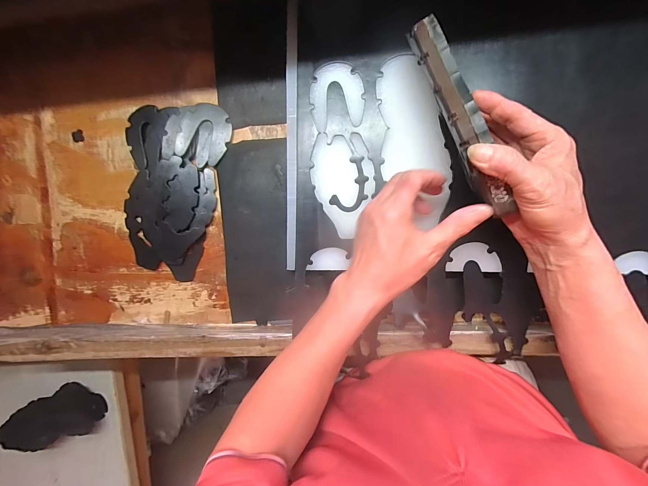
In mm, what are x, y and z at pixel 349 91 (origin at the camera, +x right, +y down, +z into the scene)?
(30, -178, 338)

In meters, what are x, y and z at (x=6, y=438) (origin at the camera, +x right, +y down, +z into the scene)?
(-0.683, 0.420, 0.619)

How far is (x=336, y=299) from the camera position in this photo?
0.288 meters

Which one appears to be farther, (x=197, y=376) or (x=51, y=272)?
(x=197, y=376)

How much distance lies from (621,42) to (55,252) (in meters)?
0.740

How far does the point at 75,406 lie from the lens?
24.61 inches

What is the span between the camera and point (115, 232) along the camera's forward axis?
0.395 metres

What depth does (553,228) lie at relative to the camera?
251 millimetres

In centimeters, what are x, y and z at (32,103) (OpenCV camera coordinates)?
(-39.4, -18.8, 38.9)

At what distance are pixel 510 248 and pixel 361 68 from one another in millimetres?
269

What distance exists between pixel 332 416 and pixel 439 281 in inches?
7.70

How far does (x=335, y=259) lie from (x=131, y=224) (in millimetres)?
281

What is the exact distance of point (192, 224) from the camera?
37.8 centimetres

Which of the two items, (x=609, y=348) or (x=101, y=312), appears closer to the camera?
(x=609, y=348)

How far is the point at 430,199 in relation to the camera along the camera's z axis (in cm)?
31.9

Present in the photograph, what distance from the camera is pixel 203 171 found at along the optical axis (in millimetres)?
378

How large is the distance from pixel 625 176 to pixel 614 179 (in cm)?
1.2

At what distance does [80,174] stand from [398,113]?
42.7 cm

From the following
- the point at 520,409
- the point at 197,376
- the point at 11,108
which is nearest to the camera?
the point at 520,409

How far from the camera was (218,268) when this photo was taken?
39.1cm

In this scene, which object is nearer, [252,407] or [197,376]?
[252,407]

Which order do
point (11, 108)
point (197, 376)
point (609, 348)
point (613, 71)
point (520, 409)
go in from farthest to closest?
point (197, 376), point (11, 108), point (613, 71), point (520, 409), point (609, 348)

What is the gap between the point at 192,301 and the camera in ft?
1.303
